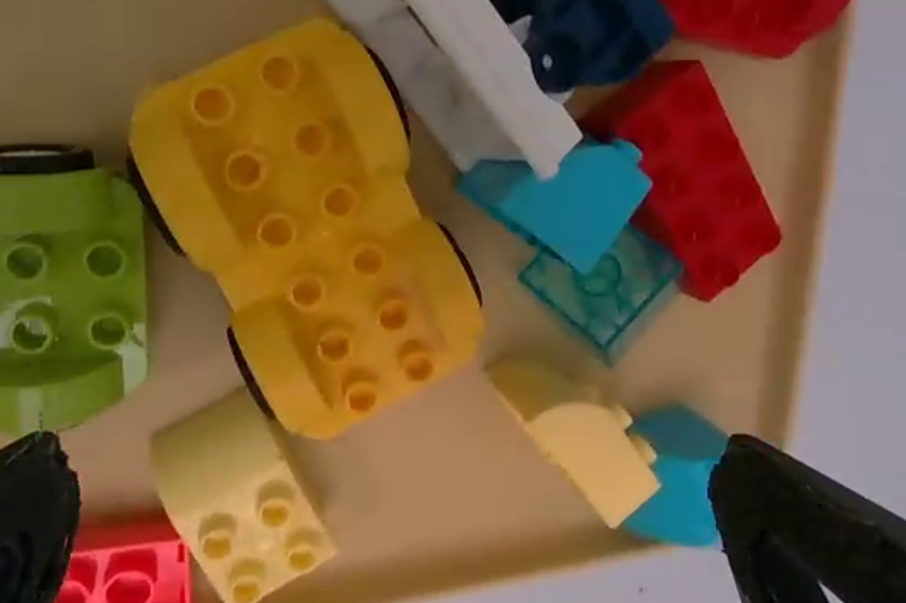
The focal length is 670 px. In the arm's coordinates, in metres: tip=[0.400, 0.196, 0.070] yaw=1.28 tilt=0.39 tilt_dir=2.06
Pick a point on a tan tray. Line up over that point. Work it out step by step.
Tan tray: pixel (47, 2)
Going straight down, the gripper lands at: (305, 322)
Error right in the image ≈ -0.055 m
Error up in the image ≈ 0.075 m
Image right, in the arm's axes = (cos(yaw), sin(yaw)) = (cos(1.28), sin(1.28)) = (0.287, 0.958)
Image up, in the arm's axes = (-sin(yaw), cos(yaw)) = (-0.958, 0.287)
Move = error right · image right + error up · image up = -0.055 · (0.287, 0.958) + 0.075 · (-0.958, 0.287) = (-0.088, -0.031) m
Target = tip + move = (0.400, 0.196) + (-0.088, -0.031) = (0.312, 0.165) m
Length of the move = √((-0.088)² + (-0.031)²) = 0.093 m
Lined up to begin with (within 0.02 m)? 0.093 ≥ 0.02, so no
